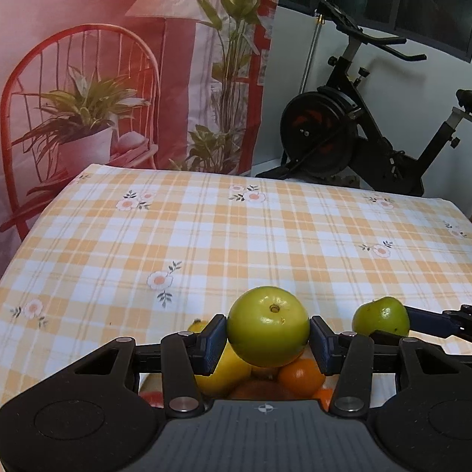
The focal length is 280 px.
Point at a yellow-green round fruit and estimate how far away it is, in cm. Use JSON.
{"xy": [267, 323], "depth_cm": 13.5}
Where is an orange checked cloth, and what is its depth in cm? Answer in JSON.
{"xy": [137, 253], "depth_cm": 33.4}
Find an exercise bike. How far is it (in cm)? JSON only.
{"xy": [321, 141], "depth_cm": 135.2}
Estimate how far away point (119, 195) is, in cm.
42.5
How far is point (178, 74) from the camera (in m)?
0.60
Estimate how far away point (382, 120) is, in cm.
133.3
